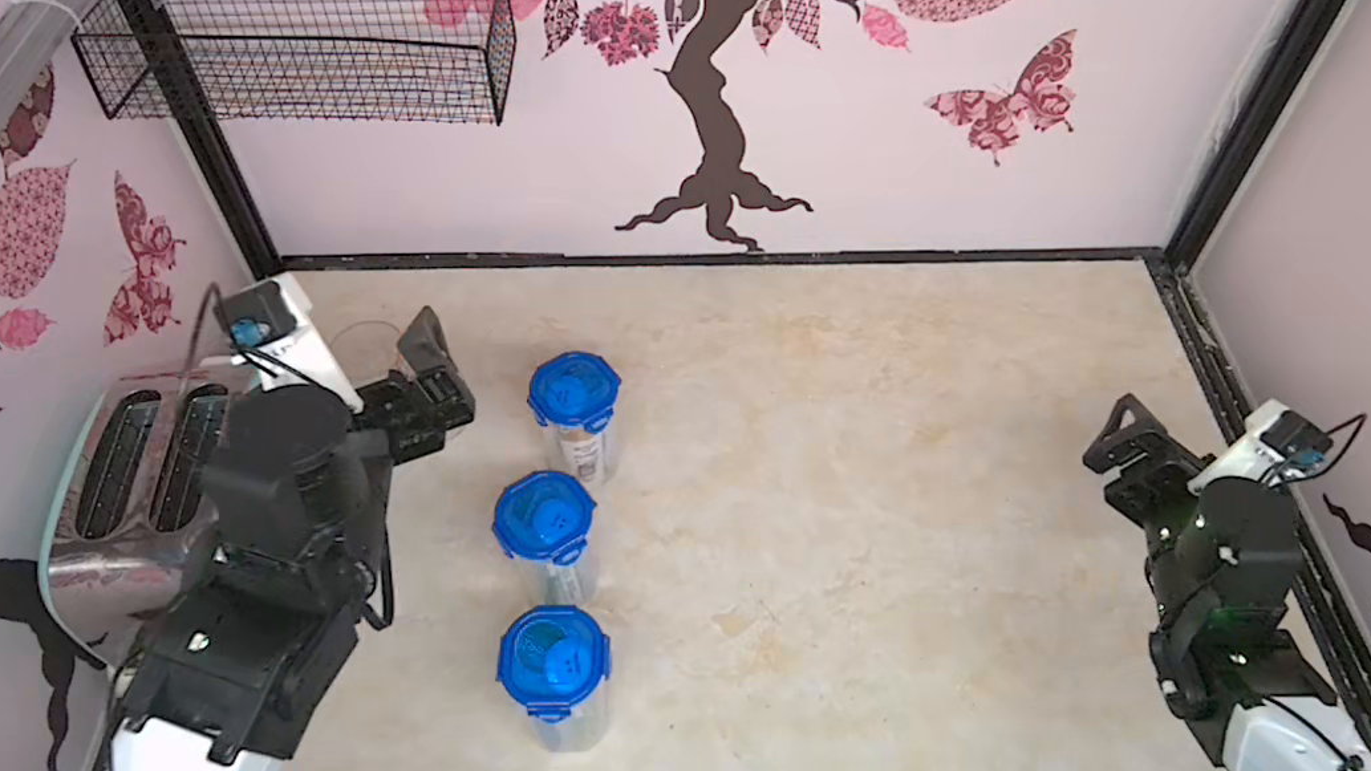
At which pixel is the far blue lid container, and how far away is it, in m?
(577, 396), 0.922 m
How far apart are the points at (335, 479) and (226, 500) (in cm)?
4.9
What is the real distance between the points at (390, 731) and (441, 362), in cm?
44.8
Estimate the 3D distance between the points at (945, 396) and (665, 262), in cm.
39.2
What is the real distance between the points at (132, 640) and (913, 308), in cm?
93.3
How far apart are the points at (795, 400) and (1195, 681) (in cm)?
54.9
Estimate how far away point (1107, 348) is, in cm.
115.1
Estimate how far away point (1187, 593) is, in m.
0.65
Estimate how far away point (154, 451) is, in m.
0.83
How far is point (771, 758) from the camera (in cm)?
85.6
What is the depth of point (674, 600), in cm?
94.5
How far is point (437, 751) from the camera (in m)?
0.86
